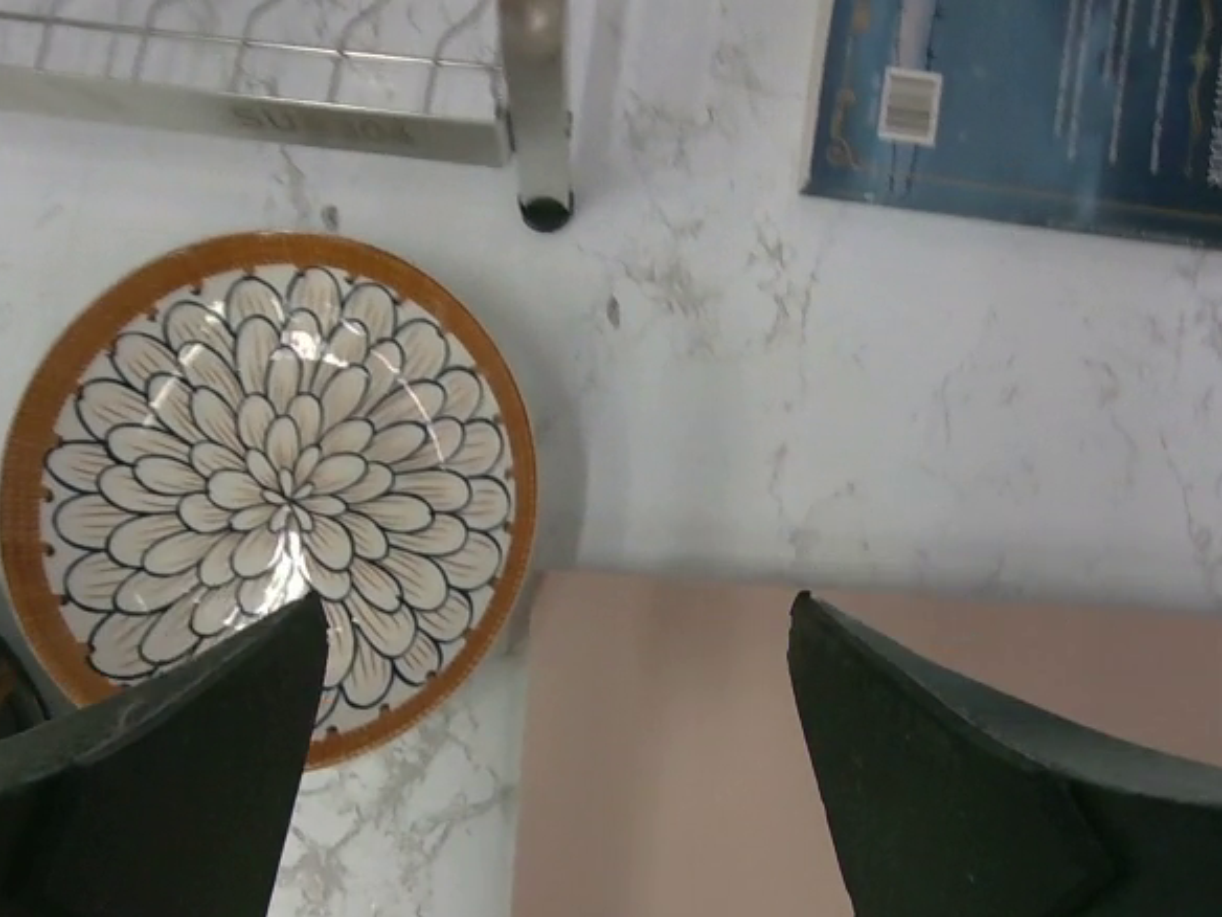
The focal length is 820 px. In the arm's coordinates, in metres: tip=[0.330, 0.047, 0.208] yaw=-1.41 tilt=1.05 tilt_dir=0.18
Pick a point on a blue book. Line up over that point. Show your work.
Blue book: at (1028, 95)
Spot straight below the gripper: (575, 640)
Error right in the picture ≈ 0.189 m
Error up in the picture ≈ 0.218 m
Picture right, in the arm's axes = (cos(yaw), sin(yaw)) = (cos(-1.41), sin(-1.41)) = (0.160, -0.987)
Picture up, in the arm's axes = (-sin(yaw), cos(yaw)) = (0.987, 0.160)
Move = error right × picture right + error up × picture up = 0.189 × (0.160, -0.987) + 0.218 × (0.987, 0.160) = (0.245, -0.152) m
New position = tip + move = (0.330, 0.047) + (0.245, -0.152) = (0.575, -0.105) m
Distance to move = √(0.245² + (-0.152)²) = 0.288 m
Already lined up (within 0.02 m)? 0.288 ≥ 0.02, so no
